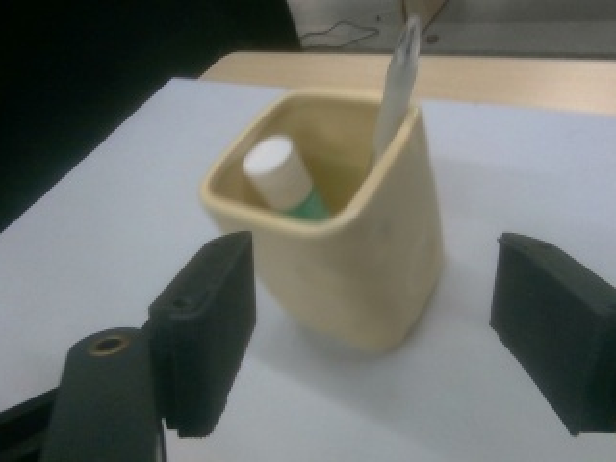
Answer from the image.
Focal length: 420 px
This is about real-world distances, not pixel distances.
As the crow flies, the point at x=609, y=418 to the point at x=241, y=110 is 42.8 cm.
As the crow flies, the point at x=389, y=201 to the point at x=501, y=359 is 11.0 cm.
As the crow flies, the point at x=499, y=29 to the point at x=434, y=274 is 173.9 cm.
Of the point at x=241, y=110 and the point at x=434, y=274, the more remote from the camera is the point at x=241, y=110.
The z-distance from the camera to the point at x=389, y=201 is 16.0 cm.
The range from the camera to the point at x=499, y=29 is 159.5 cm.
